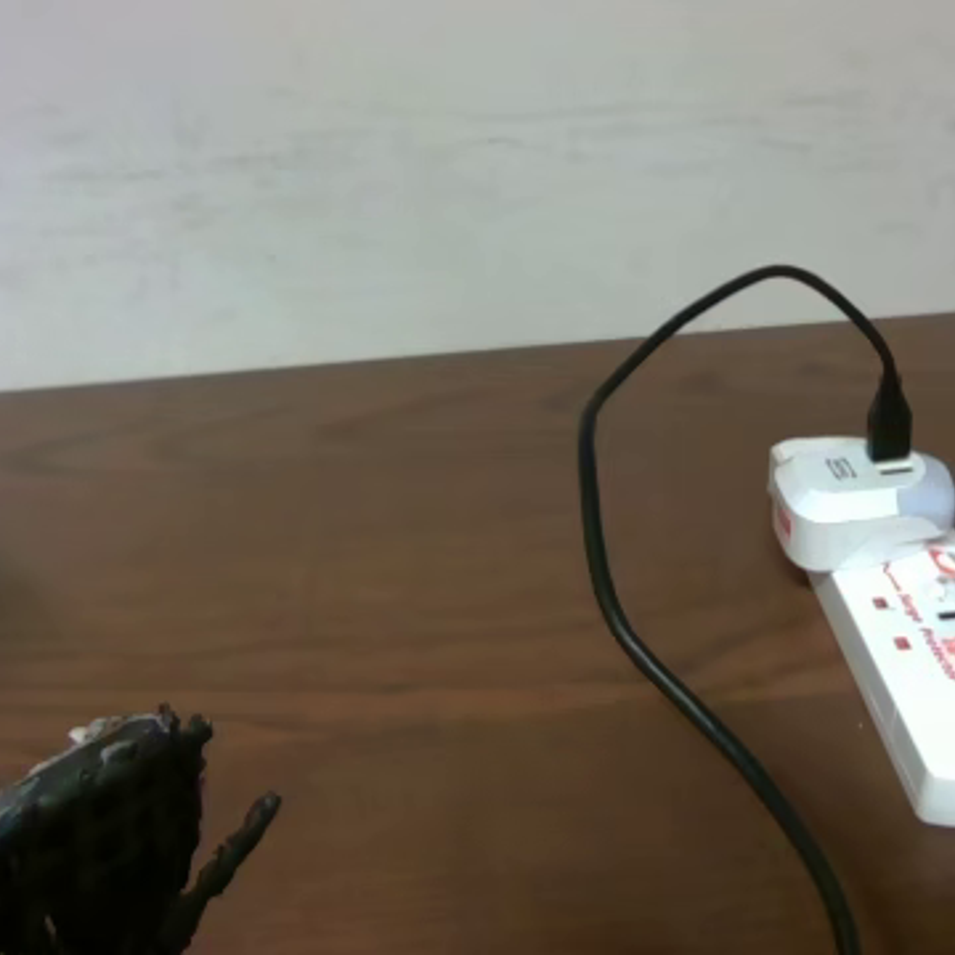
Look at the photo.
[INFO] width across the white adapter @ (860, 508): 0.072 m
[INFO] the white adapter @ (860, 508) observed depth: 0.340 m
